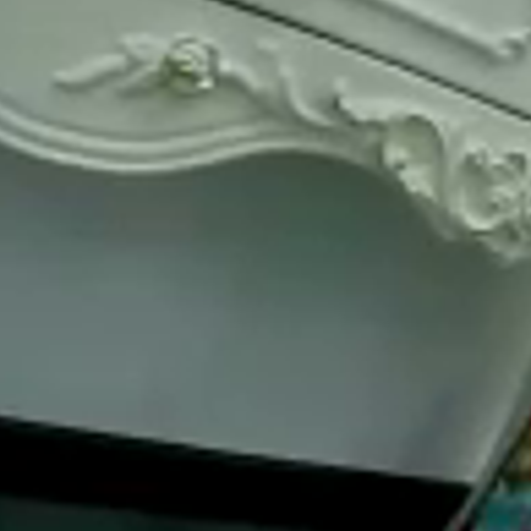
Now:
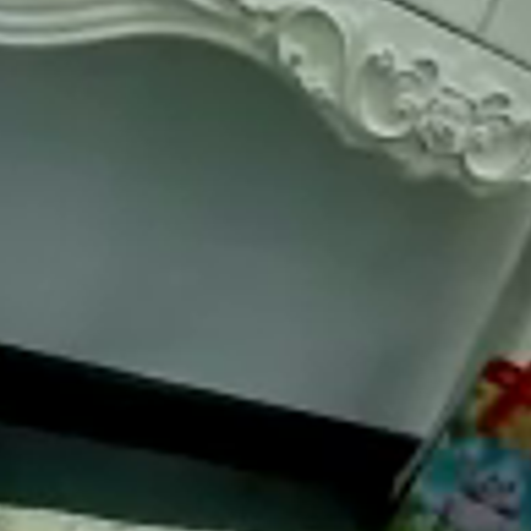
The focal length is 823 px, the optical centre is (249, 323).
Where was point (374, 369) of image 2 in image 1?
[424, 423]
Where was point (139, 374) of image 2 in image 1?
[198, 447]
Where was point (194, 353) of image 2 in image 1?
[250, 422]
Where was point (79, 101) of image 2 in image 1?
[131, 185]
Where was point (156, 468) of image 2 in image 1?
out of view
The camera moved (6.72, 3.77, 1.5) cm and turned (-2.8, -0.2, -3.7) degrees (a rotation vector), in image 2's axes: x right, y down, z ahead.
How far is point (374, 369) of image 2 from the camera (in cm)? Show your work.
In image 1: (424, 423)
Lens distortion: small
Corrected for the turn = (424, 423) rotated by (2.8, 0.2, 3.7) degrees = (421, 394)
Shift in x = 421 − 374 = 47 px
Pixels from centre = 421 − 249 = 172 px
Depth = (focal length × move right − pixels from centre × move ahead) ÷ shift = (823 × 6.72 − 172 × 1.5) ÷ 47 = (5530.56 − 258) ÷ 47 = 5272.56 ÷ 47 = 112.2 cm
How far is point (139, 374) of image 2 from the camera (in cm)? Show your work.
In image 1: (198, 447)
Lens distortion: small
Corrected for the turn = (198, 447) rotated by (2.8, 0.2, 3.7) degrees = (195, 403)
Shift in x = 195 − 139 = 56 px
Pixels from centre = 195 − 249 = -54 px
Depth = (focal length × move right − pixels from centre × move ahead) ÷ shift = (823 × 6.72 − (-54) × 1.5) ÷ 56 = (5530.56 − (-81)) ÷ 56 = 5611.56 ÷ 56 = 100.2 cm
